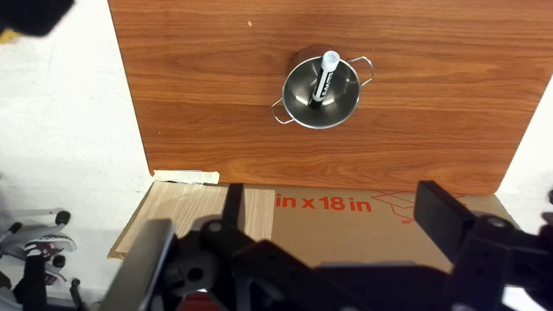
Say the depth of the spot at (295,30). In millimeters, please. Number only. 421
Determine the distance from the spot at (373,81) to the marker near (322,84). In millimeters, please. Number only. 112
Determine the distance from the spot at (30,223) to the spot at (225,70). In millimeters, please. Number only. 1926
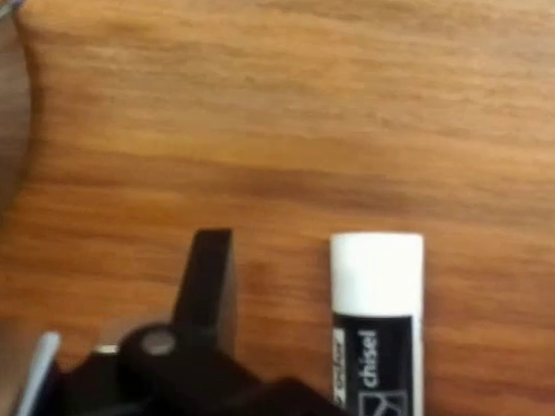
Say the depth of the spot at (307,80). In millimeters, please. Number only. 184
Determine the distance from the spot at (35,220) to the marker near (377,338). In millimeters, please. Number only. 83
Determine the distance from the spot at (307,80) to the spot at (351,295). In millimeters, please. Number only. 49
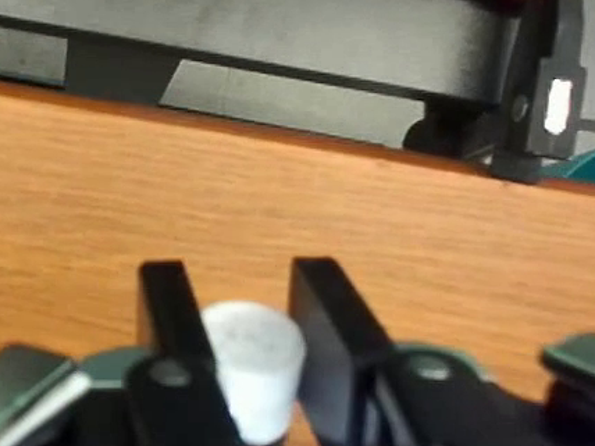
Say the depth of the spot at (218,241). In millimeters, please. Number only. 365
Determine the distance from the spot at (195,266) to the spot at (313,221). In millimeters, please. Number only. 45
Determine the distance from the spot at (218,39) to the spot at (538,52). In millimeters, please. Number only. 112
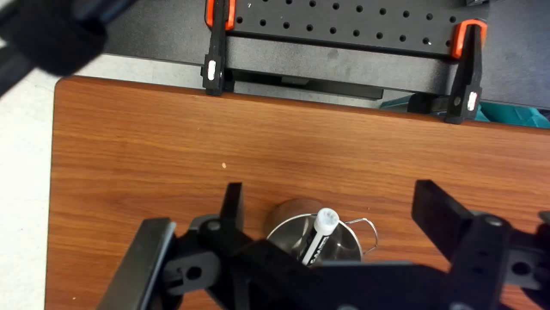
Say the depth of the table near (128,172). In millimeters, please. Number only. 348
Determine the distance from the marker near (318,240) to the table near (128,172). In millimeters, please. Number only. 220
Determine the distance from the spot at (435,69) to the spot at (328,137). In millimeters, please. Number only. 146
